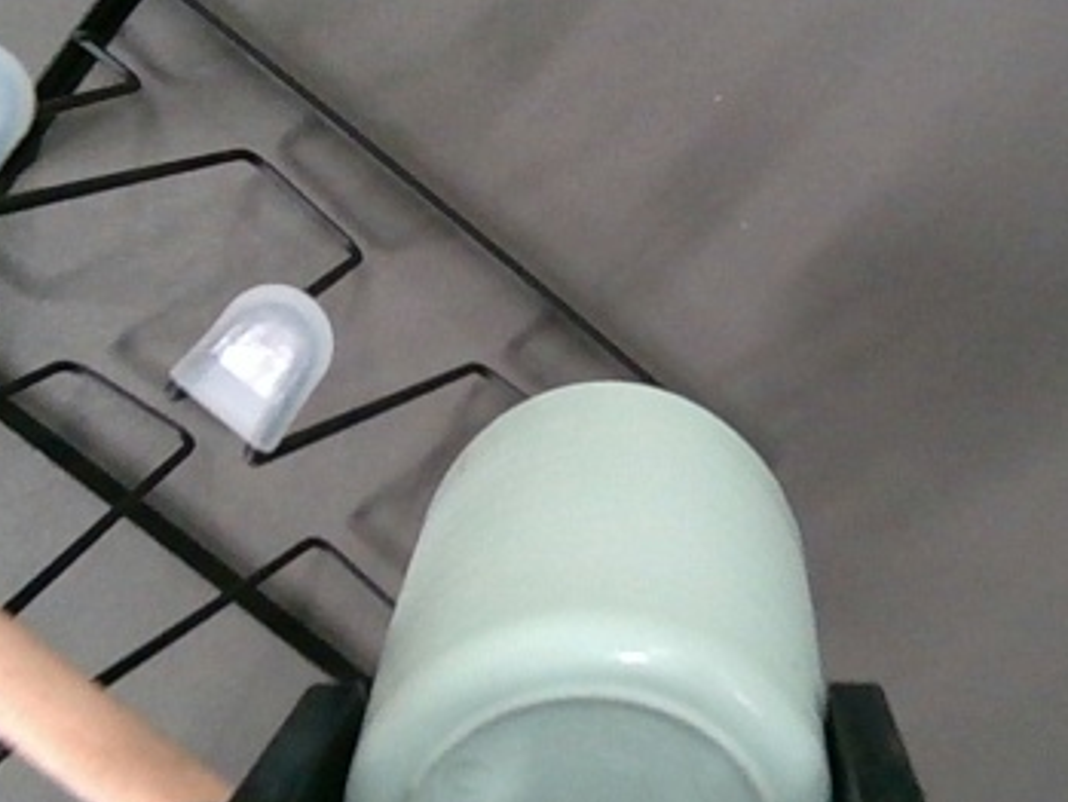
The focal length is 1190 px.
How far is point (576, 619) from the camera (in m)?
0.130
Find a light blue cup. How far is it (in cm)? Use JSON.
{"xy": [589, 791], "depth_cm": 12.8}
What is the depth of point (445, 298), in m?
0.341
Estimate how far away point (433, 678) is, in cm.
13.0
